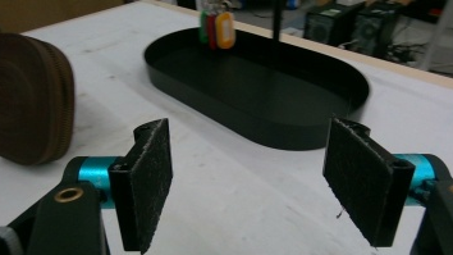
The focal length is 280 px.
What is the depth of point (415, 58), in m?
1.684
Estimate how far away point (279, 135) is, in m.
0.249
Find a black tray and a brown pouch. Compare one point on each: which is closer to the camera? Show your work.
Black tray: at (270, 90), depth ≈ 33.8 cm
Brown pouch: at (22, 67), depth ≈ 22.3 cm
Compare the depths: 22.3 < 33.8
Closer to the camera: brown pouch
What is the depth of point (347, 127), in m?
0.097
